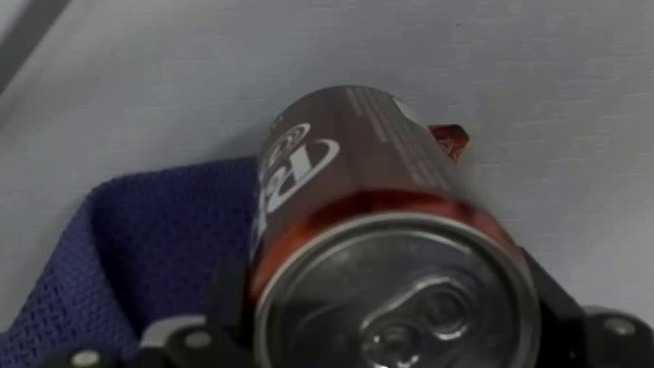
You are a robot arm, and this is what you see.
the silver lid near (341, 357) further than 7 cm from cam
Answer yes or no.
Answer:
yes
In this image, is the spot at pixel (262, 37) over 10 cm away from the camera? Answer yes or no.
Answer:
yes
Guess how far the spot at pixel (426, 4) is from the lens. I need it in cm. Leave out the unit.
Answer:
25.9
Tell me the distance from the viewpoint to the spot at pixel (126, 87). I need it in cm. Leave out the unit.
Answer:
25.9
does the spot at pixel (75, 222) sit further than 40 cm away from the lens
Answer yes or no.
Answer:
no
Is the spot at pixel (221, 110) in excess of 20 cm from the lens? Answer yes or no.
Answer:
yes
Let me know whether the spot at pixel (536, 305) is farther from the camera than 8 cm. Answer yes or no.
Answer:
yes
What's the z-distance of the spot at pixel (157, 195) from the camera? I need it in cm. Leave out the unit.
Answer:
26.8
